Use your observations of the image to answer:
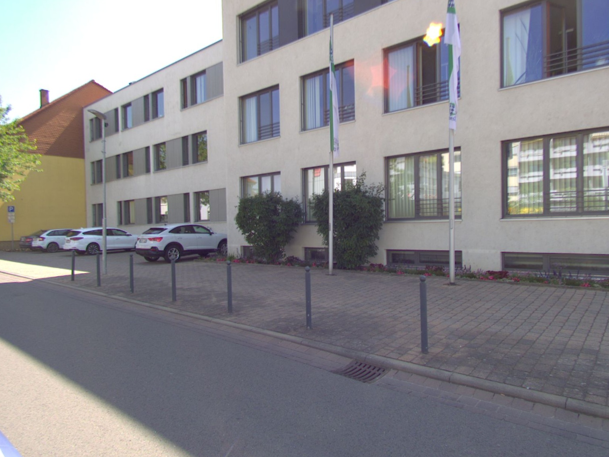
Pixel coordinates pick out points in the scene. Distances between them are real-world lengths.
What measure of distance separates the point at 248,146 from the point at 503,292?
37.1ft

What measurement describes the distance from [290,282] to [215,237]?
8.41 metres

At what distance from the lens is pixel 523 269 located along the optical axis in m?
10.1

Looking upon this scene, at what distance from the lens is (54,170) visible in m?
30.8

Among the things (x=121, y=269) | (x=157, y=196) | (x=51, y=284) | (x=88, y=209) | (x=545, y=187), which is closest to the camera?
(x=545, y=187)

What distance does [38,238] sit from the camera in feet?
80.6

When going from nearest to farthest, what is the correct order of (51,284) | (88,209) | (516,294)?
(516,294)
(51,284)
(88,209)

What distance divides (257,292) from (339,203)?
358 centimetres

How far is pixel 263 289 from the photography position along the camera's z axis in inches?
368

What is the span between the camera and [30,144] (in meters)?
29.6

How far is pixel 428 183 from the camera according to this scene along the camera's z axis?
11.9 metres

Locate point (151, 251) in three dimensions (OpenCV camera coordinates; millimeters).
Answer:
(-5983, 878, 15704)

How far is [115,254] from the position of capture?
928 inches

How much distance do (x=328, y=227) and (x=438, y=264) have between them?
3.32 m

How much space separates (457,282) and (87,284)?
9.76 metres

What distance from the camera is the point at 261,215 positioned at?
43.2ft

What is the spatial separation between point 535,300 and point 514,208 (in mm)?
4085

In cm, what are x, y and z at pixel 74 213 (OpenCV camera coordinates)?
(-1827, -112, 3179)

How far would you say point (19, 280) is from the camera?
12778mm

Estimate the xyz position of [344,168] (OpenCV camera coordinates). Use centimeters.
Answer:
(138, -200, 1366)

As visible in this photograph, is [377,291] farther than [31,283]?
No

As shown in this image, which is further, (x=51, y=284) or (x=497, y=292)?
(x=51, y=284)

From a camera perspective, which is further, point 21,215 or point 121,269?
point 21,215
